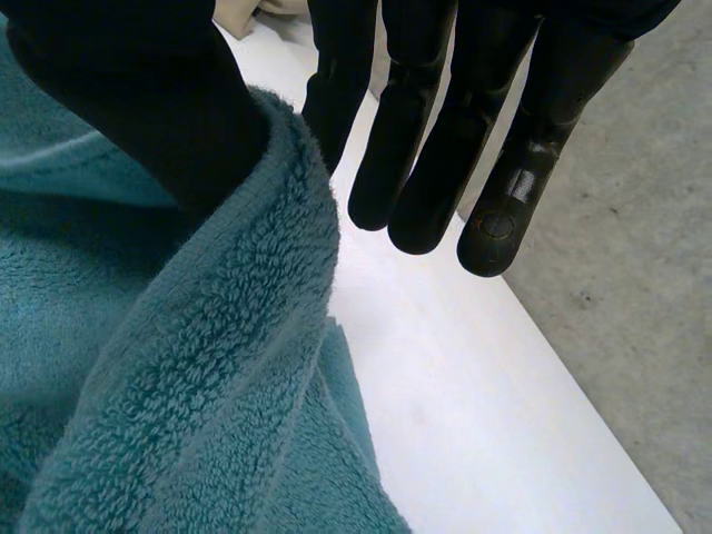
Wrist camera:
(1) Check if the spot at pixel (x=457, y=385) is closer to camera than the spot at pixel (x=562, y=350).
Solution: Yep.
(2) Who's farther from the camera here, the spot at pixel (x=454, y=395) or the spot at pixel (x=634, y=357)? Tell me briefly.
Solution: the spot at pixel (x=634, y=357)
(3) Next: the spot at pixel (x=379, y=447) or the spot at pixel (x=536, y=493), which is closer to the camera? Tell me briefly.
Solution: Should be the spot at pixel (x=379, y=447).
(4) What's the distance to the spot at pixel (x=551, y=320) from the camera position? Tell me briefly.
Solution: 61.0 cm or so.
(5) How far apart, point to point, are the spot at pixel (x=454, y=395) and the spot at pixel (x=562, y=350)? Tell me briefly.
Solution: Straight line: 30.0 cm.
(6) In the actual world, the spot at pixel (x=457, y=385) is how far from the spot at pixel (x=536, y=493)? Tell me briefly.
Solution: Around 11.3 cm, point to point.
